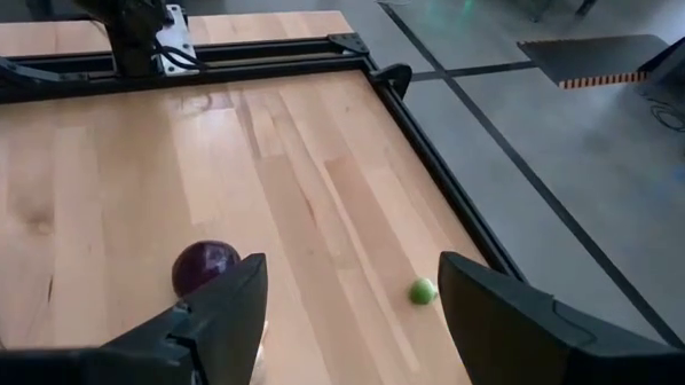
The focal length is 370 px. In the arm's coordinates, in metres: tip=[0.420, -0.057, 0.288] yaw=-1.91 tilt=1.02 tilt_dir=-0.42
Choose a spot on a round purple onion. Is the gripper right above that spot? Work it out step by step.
Round purple onion: at (205, 266)
Where the gripper would land: below the picture
Gap right in the picture ~ -0.089 m
Gap up in the picture ~ 0.121 m
Picture right, in the arm's axes = (cos(yaw), sin(yaw)) = (cos(-1.91), sin(-1.91)) = (-0.333, -0.943)
Picture up, in the arm's axes = (-sin(yaw), cos(yaw)) = (0.943, -0.333)
Move = gap right * picture right + gap up * picture up = -0.089 * (-0.333, -0.943) + 0.121 * (0.943, -0.333) = (0.144, 0.044) m
Target = tip + move = (0.420, -0.057) + (0.144, 0.044) = (0.564, -0.013) m
Distance to move = sqrt(0.144**2 + 0.044**2) = 0.151 m
Lined up (within 0.02 m)? 0.151 >= 0.02, so no
